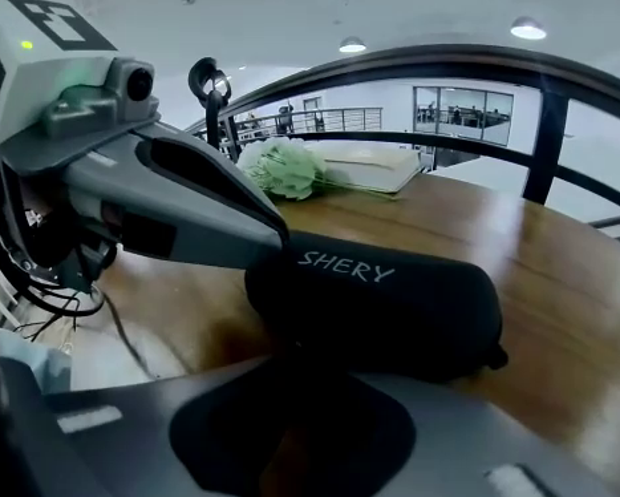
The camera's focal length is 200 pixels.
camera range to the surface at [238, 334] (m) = 0.133
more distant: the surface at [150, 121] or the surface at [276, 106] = surface at [276, 106]
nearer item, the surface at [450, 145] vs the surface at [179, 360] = surface at [179, 360]
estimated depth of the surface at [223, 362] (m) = 0.116
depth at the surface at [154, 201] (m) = 0.063
